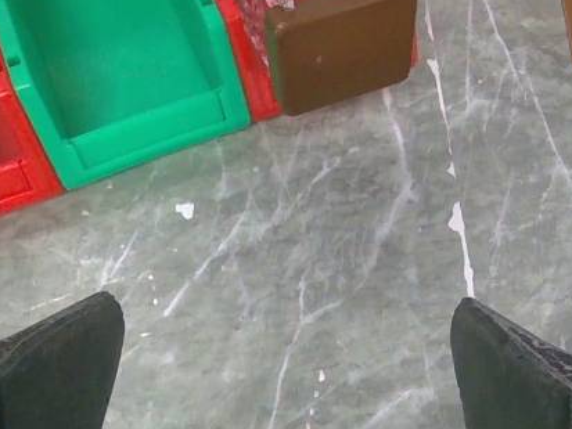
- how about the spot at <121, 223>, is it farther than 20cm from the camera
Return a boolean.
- true
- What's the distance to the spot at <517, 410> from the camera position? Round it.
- 10cm
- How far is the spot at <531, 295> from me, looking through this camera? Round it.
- 37cm
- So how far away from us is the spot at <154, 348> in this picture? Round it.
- 36cm
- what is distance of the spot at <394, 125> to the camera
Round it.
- 41cm
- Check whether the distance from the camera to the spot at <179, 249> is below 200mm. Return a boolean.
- false
